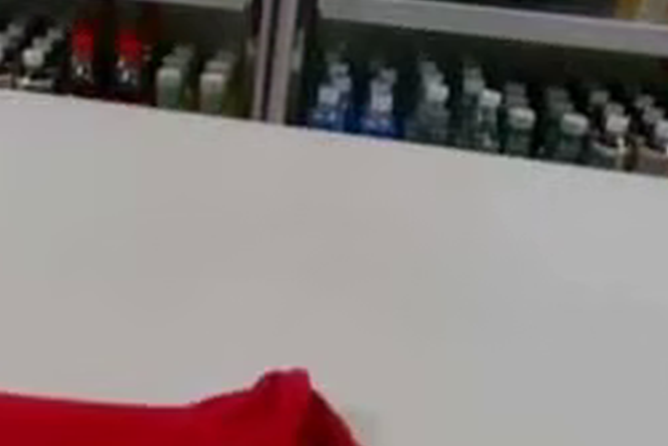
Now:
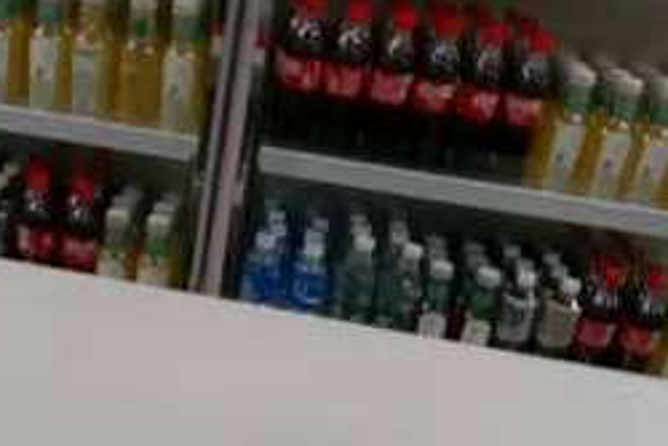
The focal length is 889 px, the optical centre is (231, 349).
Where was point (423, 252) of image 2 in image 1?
[501, 100]
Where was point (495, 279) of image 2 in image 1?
[581, 126]
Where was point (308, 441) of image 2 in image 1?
[395, 272]
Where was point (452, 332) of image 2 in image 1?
hidden
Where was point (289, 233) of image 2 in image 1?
[354, 87]
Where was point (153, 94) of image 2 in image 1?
out of view
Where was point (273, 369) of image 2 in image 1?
[351, 198]
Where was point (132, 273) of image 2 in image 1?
hidden
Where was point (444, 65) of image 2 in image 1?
out of view
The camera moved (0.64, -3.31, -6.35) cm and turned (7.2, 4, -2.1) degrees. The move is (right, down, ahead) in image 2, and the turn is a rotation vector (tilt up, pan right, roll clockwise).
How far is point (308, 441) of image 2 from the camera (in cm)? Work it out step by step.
In image 1: (395, 272)
Lens distortion: small
With the camera's turn undone = (395, 272) rotated by (-7.2, -4, 2.1) degrees = (332, 389)
Shift in y = 389 - 441 = -52 px
Pixels from centre = 389 - 349 = 40 px
Depth = (focal length * move down - pixels from centre * move ahead) / shift = (889 * (-3.31) - 40 * (-6.35)) / (-52) = (-2942.59 - (-254)) / (-52) = -2688.59 / (-52) = 51.7 cm
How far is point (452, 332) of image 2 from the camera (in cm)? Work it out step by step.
In image 1: hidden, so can't triangulate
Depth: about 152.7 cm
